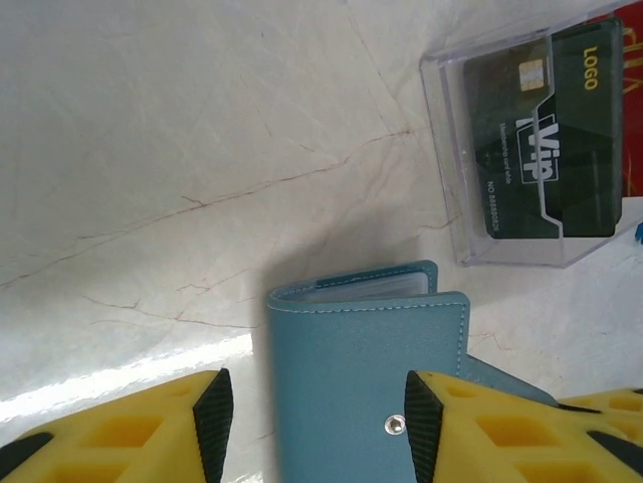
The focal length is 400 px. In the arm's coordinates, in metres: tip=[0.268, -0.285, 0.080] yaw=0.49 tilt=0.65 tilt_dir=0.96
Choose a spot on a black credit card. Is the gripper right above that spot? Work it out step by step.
Black credit card: at (548, 141)
Where the gripper would land: (221, 316)
Error right in the image: about 0.133 m
Error up in the image: about 0.064 m
Image right, in the arm's axes = (cos(yaw), sin(yaw)) = (cos(0.49), sin(0.49)) = (0.882, 0.471)
Image up, in the arm's axes = (-sin(yaw), cos(yaw)) = (-0.471, 0.882)
Move = error right * image right + error up * image up = 0.133 * (0.882, 0.471) + 0.064 * (-0.471, 0.882) = (0.087, 0.119) m
Goal = tip + move = (0.268, -0.285) + (0.087, 0.119) = (0.355, -0.166) m
Length of the move = sqrt(0.087^2 + 0.119^2) = 0.147 m
Lined up (within 0.02 m)? 0.147 >= 0.02, so no
